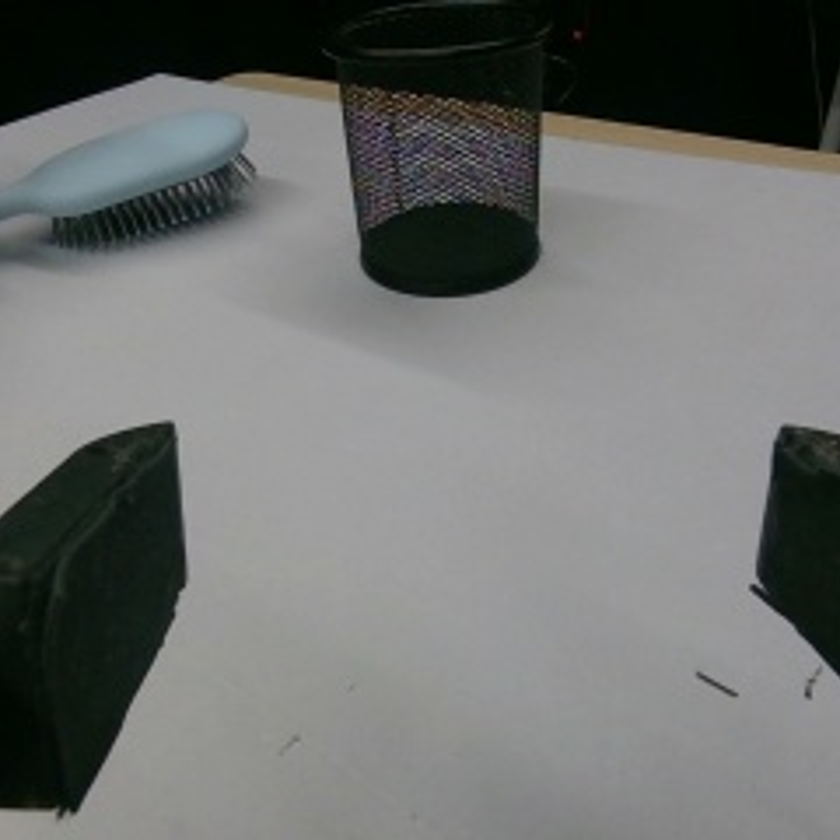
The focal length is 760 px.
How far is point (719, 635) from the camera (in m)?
0.189
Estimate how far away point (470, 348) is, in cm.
29.5
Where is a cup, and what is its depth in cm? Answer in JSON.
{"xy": [439, 61], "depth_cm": 26.3}
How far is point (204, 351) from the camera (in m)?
0.308
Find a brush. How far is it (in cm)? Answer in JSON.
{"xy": [162, 173], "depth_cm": 37.0}
